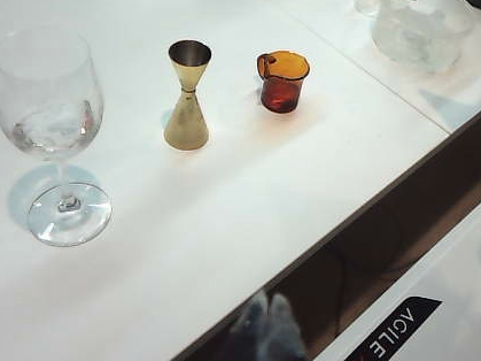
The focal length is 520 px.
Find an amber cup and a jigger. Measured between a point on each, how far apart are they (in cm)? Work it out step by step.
Amber cup: pixel (282, 71), depth ≈ 66.9 cm
Jigger: pixel (186, 130), depth ≈ 58.8 cm
Difference in the image plane ≈ 12.6 cm
Depth difference = 66.9 − 58.8 = 8.1 cm
Straight-line distance = √(difference in the image plane² + depth difference²) = √(12.6² + 8.1²) = 15.0 cm
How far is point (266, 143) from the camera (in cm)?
63.6
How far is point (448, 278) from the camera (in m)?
0.559
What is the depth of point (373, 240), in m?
1.443
